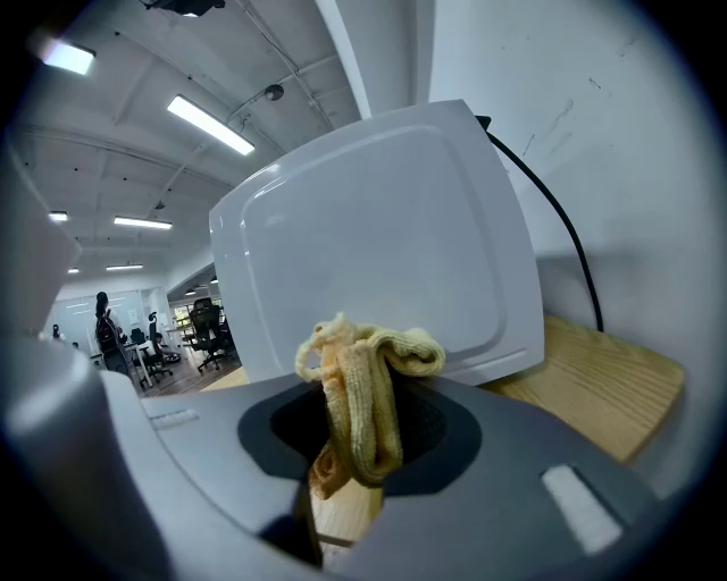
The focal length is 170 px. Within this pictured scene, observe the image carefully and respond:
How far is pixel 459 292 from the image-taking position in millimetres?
111

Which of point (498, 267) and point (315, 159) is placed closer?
point (498, 267)

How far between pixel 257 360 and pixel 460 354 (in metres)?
0.192

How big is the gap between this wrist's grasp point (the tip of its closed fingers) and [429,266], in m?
0.084

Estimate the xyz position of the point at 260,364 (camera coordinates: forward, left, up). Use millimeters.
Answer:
(155, 108, -85)

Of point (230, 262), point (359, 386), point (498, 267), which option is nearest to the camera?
point (359, 386)

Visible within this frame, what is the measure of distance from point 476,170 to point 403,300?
11.1 centimetres

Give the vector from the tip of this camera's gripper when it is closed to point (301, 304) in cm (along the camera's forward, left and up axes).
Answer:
(3.0, 4.4, 3.6)

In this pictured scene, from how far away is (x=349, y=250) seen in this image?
0.124 m

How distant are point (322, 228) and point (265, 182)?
8.5cm

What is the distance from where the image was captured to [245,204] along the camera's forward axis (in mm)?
144

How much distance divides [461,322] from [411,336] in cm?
5.1

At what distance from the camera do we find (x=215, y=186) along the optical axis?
2605 millimetres

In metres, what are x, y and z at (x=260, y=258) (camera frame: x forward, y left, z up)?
(0.142, 0.094, 0.024)

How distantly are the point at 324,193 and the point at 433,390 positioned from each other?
0.146m

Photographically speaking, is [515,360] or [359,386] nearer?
[359,386]

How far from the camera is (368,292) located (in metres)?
0.124

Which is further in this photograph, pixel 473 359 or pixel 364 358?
pixel 473 359

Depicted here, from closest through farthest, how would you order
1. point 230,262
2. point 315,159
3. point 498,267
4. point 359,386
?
point 359,386 → point 498,267 → point 315,159 → point 230,262

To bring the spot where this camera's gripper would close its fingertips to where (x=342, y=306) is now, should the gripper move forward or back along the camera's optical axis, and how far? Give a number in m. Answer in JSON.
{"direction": "forward", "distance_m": 0.023}

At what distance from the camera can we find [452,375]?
11.7 cm

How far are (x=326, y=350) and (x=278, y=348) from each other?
8.6 cm

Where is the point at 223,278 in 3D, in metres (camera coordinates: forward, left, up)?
(0.160, 0.156, 0.006)

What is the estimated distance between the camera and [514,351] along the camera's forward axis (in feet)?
0.344

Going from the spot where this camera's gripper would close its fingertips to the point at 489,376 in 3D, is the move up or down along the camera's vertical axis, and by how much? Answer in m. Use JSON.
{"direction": "down", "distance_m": 0.021}

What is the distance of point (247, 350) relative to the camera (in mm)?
159

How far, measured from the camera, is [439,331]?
0.116 metres
